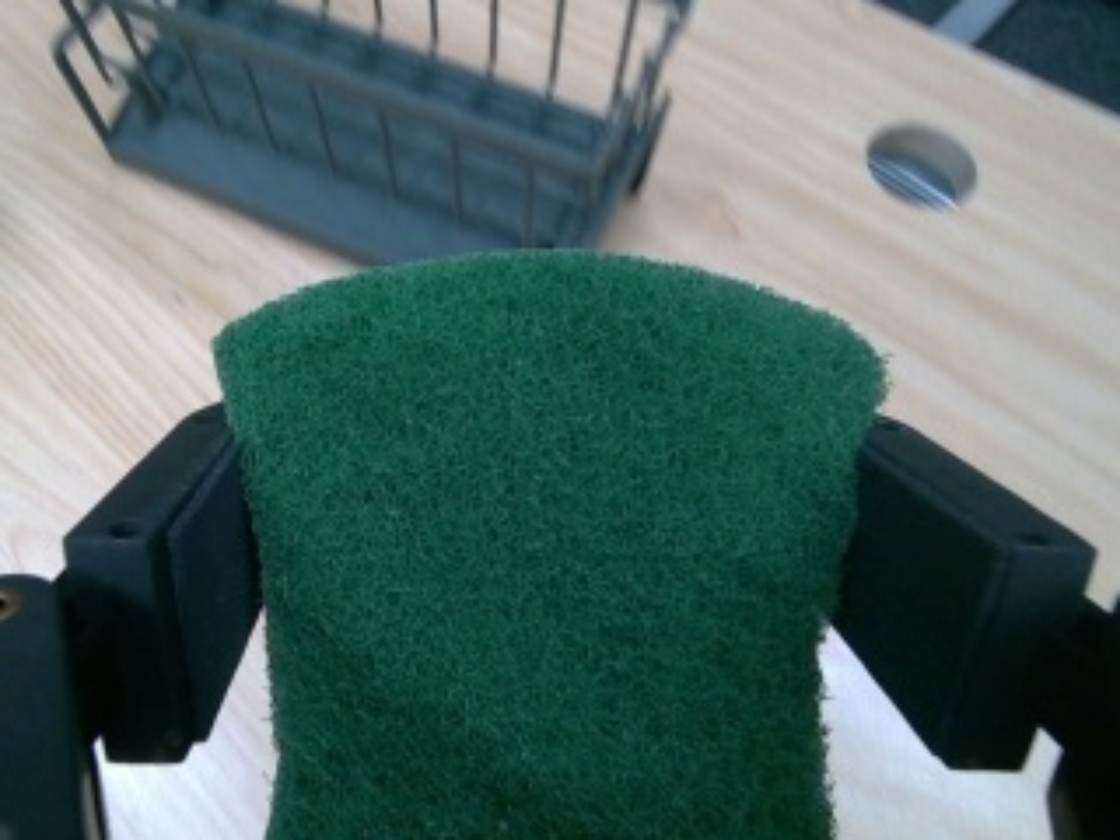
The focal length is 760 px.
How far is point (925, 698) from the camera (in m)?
0.076
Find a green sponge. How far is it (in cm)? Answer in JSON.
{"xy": [551, 428], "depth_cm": 8.3}
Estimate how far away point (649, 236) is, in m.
0.335
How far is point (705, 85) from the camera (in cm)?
37.2
